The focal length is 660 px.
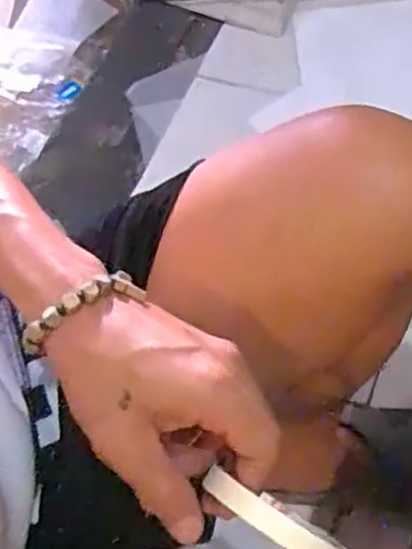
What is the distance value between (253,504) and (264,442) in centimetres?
2.9

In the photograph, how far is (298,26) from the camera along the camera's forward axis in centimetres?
97.2

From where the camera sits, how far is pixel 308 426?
684 millimetres

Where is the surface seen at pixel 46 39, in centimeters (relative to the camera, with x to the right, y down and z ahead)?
(-26.8, -40.5, 113.5)

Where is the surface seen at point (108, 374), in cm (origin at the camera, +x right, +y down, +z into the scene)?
(-4.4, 4.6, 32.4)

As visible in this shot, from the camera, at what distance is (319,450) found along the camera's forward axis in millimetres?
687

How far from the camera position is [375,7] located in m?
0.958

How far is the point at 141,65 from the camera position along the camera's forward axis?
3.535 ft

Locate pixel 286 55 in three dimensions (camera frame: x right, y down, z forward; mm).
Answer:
(127, -344, 991)

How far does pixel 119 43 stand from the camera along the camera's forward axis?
109.8cm

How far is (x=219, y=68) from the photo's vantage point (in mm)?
1007

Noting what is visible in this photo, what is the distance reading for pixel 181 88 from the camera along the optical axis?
92.6 centimetres

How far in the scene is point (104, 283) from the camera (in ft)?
1.124
